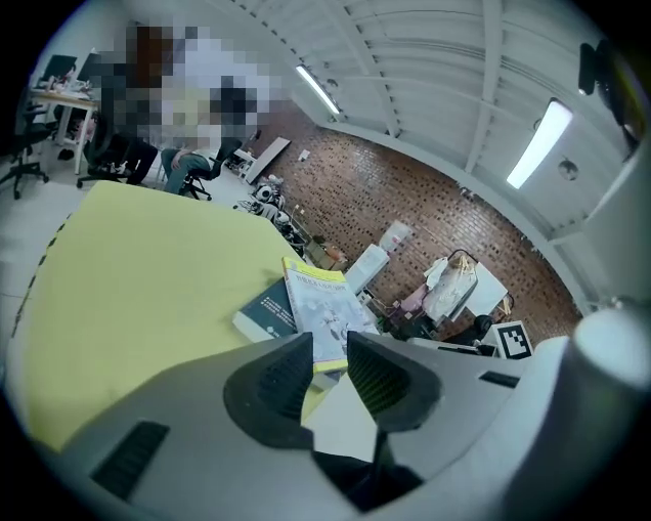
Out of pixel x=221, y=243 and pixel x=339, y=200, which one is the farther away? Pixel x=339, y=200.
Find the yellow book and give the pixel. x=323, y=311
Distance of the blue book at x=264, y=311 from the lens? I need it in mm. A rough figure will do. 231 mm.
